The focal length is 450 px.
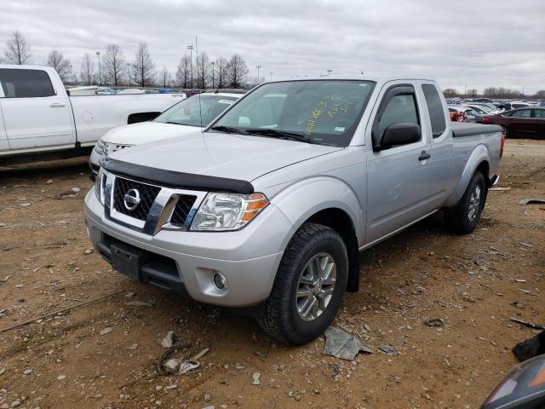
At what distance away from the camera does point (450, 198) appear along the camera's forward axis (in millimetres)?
4934

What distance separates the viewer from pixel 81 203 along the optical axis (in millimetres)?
6605

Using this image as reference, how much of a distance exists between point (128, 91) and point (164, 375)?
8785 mm

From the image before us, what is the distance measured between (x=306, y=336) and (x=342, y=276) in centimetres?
50

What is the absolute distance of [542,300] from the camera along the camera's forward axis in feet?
12.5

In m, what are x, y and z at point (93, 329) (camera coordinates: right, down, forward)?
(-1.28, 0.89, 3.20)

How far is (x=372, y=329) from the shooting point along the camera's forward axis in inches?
128

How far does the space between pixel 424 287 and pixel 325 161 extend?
1.77 m

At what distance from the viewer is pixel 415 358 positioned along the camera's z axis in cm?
294

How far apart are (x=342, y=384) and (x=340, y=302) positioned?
0.66 meters

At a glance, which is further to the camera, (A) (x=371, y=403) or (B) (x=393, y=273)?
(B) (x=393, y=273)

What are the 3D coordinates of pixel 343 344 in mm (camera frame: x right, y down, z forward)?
(484, 954, 3045)

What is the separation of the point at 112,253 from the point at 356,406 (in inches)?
69.3

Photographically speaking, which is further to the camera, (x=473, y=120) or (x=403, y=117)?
(x=473, y=120)

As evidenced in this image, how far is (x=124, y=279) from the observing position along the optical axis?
3986 millimetres

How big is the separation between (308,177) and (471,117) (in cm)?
2306

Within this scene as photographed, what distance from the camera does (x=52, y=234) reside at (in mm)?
5156

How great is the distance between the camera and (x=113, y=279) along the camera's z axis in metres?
3.99

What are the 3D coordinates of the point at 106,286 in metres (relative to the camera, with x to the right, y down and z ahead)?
(-1.43, 0.71, 3.86)

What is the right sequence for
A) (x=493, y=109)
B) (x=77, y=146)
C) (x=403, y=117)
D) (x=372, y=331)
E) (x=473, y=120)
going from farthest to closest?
(x=493, y=109) → (x=473, y=120) → (x=77, y=146) → (x=403, y=117) → (x=372, y=331)

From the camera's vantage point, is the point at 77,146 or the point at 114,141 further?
the point at 77,146

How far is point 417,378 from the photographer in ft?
8.96

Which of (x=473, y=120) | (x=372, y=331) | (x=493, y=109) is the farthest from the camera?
(x=493, y=109)
